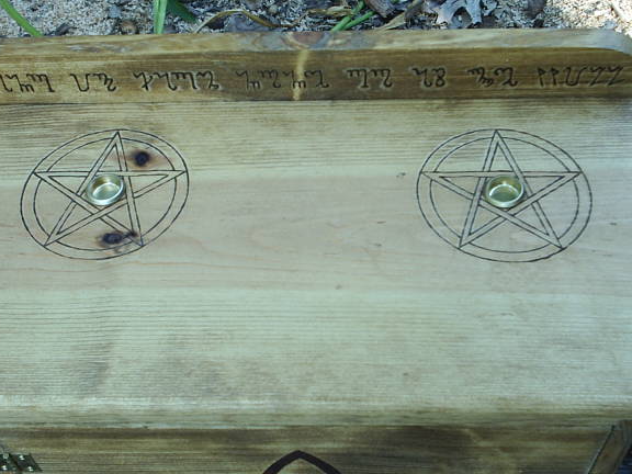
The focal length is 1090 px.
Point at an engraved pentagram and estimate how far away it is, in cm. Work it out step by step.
Pixel: (518, 222)
Endpoints: (417, 182), (590, 209)
Apparent size = sqrt((590 - 417)**2 + (209 - 182)**2) = 175 px
Actual size ~ 18.0 cm
Depth = focal length * actual size / apparent size = 1090 * 18.0 / 175 = 112.1 cm
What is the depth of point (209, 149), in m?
1.18
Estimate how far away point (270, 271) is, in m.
1.08
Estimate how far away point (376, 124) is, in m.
1.19
